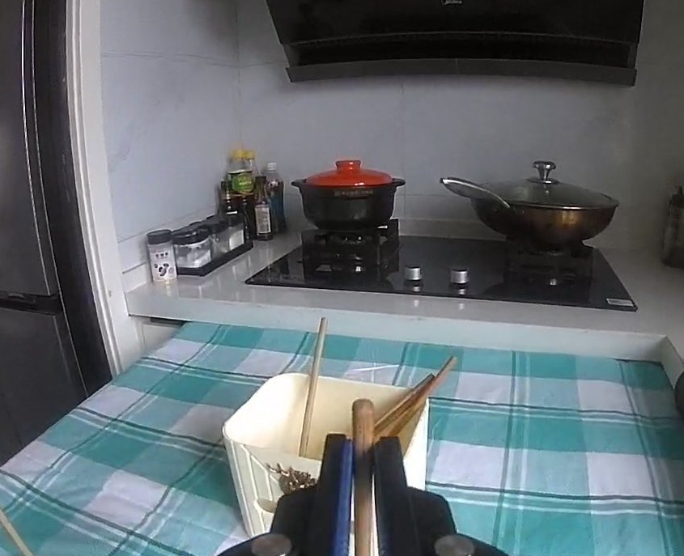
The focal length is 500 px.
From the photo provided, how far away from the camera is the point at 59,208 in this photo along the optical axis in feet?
2.974

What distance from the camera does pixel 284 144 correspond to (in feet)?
4.613

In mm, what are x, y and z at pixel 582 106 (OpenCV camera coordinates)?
(611, -453, 1123)

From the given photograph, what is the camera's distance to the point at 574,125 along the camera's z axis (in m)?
1.146

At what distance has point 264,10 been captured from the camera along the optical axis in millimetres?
1303

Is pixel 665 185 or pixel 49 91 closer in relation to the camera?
pixel 49 91

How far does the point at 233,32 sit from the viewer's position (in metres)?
1.310

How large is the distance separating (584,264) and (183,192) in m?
0.936

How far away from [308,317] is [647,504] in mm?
615

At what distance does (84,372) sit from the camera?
3.400 feet

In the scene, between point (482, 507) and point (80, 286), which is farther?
point (80, 286)

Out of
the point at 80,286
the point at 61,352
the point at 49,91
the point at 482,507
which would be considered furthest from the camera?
the point at 61,352

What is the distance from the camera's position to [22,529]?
1.371ft

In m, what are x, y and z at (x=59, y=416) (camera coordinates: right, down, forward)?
(-0.762, 0.355, 1.143)

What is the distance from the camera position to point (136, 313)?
3.299ft

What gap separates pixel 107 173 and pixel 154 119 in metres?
0.205

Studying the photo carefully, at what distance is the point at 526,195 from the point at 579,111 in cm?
43.6

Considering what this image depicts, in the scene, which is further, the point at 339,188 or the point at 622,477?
the point at 339,188

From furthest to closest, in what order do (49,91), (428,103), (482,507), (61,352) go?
(428,103)
(61,352)
(49,91)
(482,507)

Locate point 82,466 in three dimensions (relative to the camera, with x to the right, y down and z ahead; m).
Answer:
(-0.330, 0.231, 0.534)

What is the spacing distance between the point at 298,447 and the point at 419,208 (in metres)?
0.966

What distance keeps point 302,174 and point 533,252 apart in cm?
72.4

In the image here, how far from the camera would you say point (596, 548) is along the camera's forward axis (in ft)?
1.235
